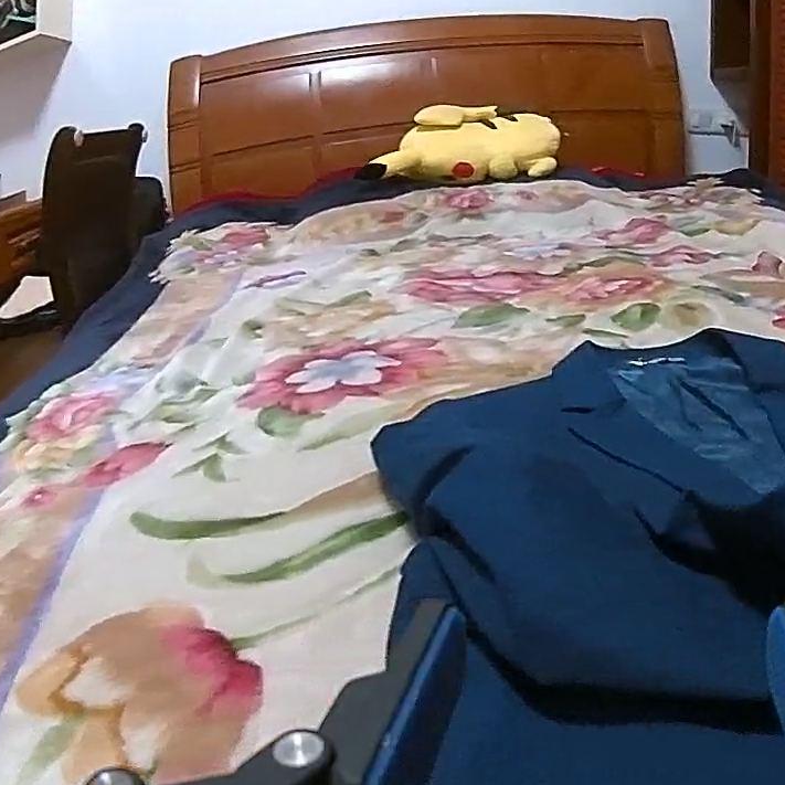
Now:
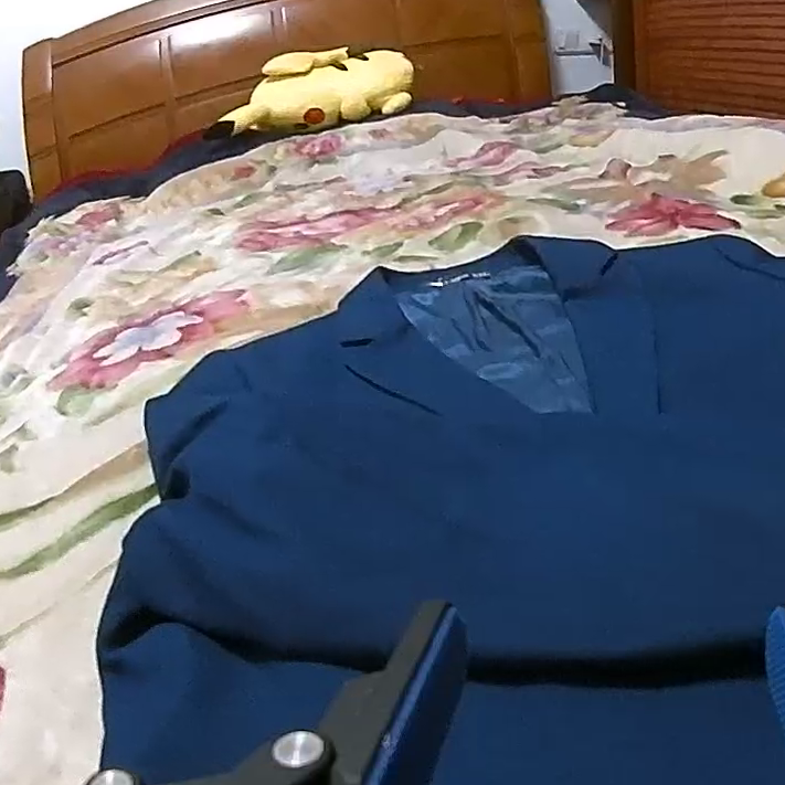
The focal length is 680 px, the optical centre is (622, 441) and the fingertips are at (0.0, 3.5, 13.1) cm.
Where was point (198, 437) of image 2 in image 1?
[444, 479]
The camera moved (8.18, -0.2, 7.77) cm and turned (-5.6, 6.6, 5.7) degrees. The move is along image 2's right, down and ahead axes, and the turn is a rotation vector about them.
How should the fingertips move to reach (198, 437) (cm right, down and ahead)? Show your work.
In image 1: (444, 479)
Lens distortion: too large to triangulate
Estimated depth ~ 27.6 cm
Right of the camera ~ -20.0 cm
Down from the camera ~ -0.2 cm
From the fingertips = (right, down, depth) - fingertips = (-20.0, -0.2, 27.6) - (0.0, 3.5, 13.1) = (-20.0, -3.7, 14.5) cm
If I closed now, would that point be between the fingertips? no
